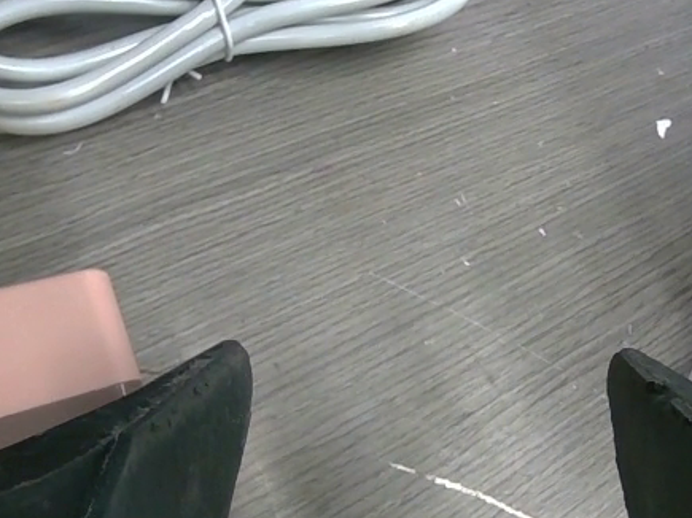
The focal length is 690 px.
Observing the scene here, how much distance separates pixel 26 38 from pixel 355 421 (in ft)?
0.501

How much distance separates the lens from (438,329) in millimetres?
229

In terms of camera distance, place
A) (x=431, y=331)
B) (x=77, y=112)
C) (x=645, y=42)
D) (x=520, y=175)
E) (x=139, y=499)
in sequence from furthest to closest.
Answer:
(x=645, y=42) → (x=520, y=175) → (x=431, y=331) → (x=77, y=112) → (x=139, y=499)

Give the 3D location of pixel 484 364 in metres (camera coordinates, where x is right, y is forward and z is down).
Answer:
(0.047, 0.228, 0.036)

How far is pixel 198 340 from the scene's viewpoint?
21.0 centimetres

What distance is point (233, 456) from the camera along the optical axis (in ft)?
0.457

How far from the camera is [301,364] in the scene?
0.215 m

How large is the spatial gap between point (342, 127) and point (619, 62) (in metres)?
0.130

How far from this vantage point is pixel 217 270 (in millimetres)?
218

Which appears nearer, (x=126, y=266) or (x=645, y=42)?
(x=126, y=266)

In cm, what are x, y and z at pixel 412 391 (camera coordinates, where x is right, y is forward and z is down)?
(2.2, 22.0, 4.3)

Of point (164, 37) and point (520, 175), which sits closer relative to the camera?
point (164, 37)

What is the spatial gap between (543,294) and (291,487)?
109 millimetres

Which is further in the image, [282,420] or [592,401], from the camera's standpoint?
[592,401]

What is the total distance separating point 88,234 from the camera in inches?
8.36

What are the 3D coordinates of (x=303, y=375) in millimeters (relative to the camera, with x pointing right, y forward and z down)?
(-12, 214, 36)

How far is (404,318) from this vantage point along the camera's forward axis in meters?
0.227

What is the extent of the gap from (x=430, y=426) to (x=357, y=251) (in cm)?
6.2

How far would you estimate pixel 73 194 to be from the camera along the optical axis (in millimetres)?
215

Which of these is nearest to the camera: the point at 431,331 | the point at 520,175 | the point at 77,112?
the point at 77,112

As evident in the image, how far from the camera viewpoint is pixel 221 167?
22.8 centimetres

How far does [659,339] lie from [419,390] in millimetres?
100

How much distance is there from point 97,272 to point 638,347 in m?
0.185
